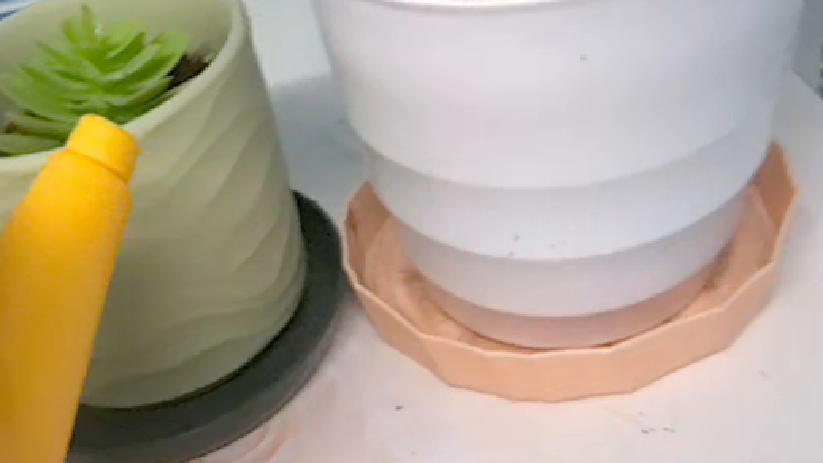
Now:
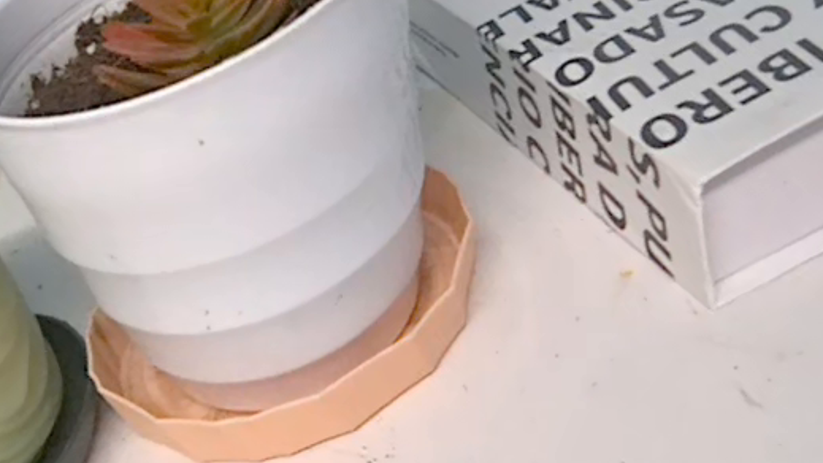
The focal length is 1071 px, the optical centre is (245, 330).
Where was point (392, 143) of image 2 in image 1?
[766, 99]
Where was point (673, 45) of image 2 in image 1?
out of view
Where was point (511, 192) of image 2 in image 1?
out of view
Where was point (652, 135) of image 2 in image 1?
out of view
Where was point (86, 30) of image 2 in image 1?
out of view
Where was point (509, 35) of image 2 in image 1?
out of view
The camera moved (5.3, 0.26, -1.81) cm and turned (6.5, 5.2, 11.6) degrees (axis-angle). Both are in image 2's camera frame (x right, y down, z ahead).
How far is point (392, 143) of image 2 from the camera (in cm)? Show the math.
Match in image 1: (766, 99)
Lens distortion: small, but non-square pixels can throw off triangulation
Estimated depth ≈ 30.1 cm
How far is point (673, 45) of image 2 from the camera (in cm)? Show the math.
Match in image 1: out of view, so can't triangulate
Estimated depth ≈ 34.6 cm
